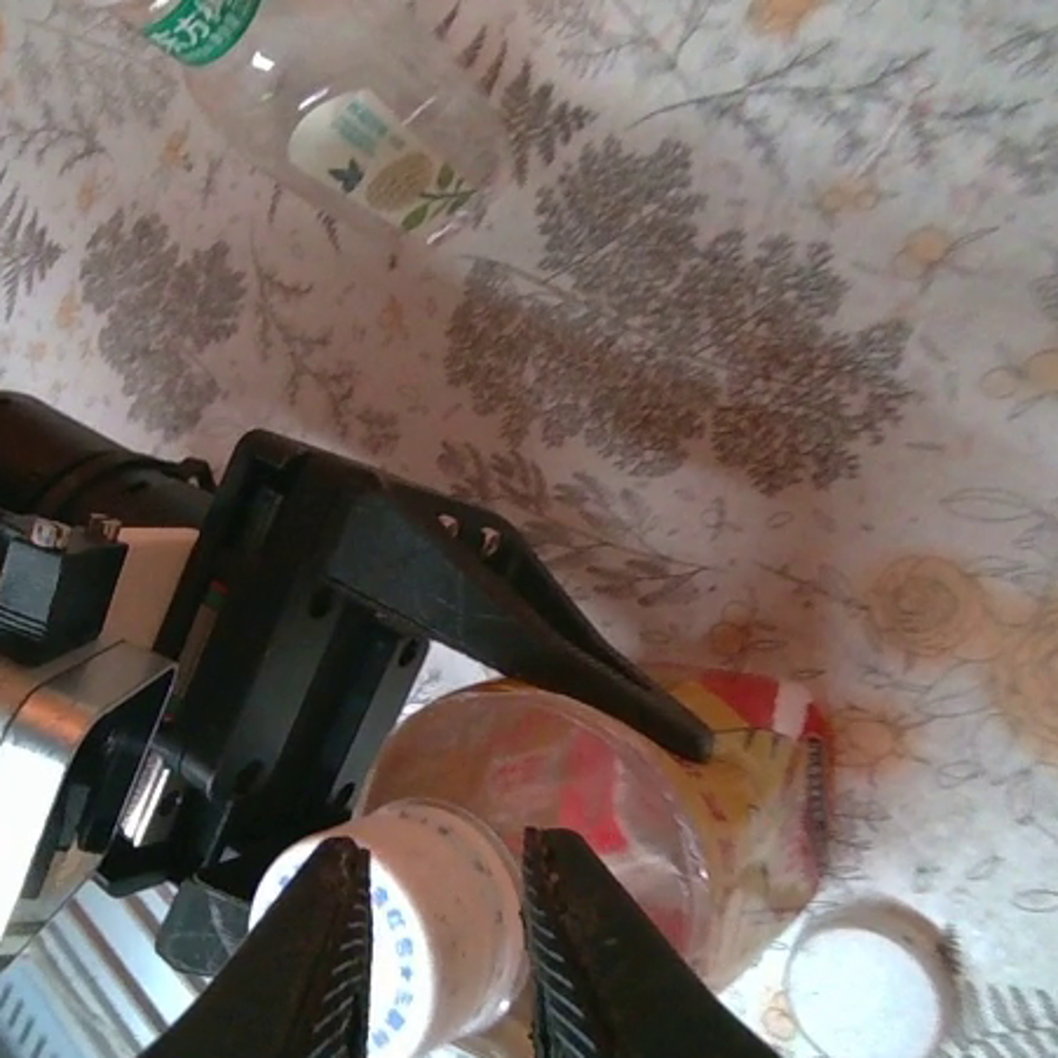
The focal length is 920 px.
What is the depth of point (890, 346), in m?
0.252
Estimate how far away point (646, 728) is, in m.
0.157
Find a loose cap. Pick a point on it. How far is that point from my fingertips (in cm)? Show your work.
Where the fingertips would meet: at (447, 877), depth ≈ 9.6 cm
Loose cap: at (871, 993), depth ≈ 23.5 cm
Ahead = object depth - fingertip depth = 23.5 - 9.6 = 13.9 cm
Right of the fingertips ≈ 11.3 cm
Down from the fingertips ≈ 7.7 cm
Straight-line distance = √(ahead² + right² + down²) = √(13.9² + 11.3² + 7.7²) = 19.5 cm
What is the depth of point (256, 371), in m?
0.382
